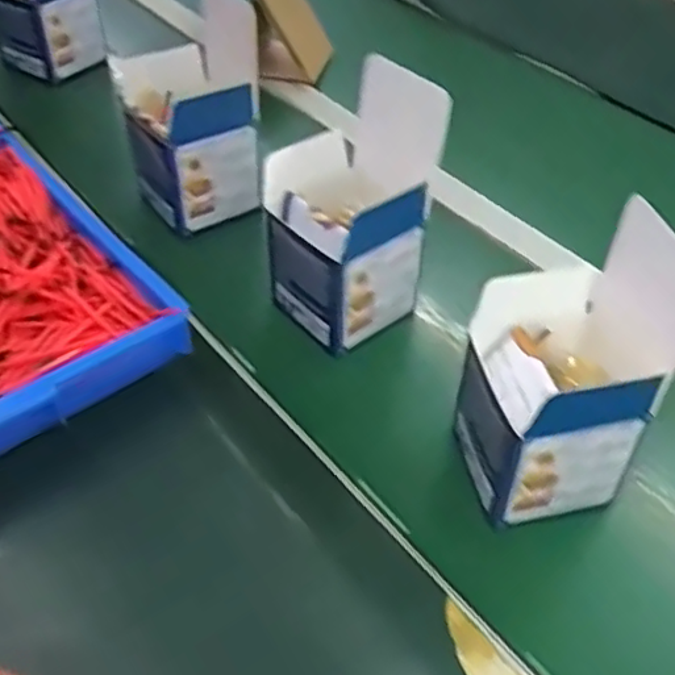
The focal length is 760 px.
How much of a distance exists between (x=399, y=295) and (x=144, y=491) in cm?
22.6

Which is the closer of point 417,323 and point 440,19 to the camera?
point 417,323

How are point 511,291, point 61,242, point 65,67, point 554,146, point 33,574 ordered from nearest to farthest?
1. point 511,291
2. point 33,574
3. point 61,242
4. point 65,67
5. point 554,146

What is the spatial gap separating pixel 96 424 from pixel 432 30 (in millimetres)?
937

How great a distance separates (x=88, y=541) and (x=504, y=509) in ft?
0.892

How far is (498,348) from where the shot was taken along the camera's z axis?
1.511ft

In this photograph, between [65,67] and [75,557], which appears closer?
[75,557]

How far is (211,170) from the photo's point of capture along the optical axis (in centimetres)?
62.6

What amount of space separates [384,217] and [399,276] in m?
0.072

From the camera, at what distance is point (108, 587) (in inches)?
20.36

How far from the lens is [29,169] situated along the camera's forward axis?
2.073 feet

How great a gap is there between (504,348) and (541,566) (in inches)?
7.77

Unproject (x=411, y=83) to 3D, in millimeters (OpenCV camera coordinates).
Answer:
(50, -173, 502)

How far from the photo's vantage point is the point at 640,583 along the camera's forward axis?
0.539 metres

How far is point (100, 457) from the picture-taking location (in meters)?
0.535

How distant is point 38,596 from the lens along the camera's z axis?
0.505 metres

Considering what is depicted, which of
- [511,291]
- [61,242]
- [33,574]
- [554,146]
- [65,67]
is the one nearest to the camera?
[511,291]

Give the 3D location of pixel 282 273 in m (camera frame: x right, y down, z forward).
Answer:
(-0.041, -0.050, 0.580)

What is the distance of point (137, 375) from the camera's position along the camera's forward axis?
1.726ft

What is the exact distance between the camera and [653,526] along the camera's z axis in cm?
53.4

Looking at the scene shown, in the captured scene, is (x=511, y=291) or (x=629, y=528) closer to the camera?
(x=511, y=291)

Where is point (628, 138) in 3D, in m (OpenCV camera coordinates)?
(0.553, -0.377, 1.381)

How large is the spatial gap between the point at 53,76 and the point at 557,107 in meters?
0.900
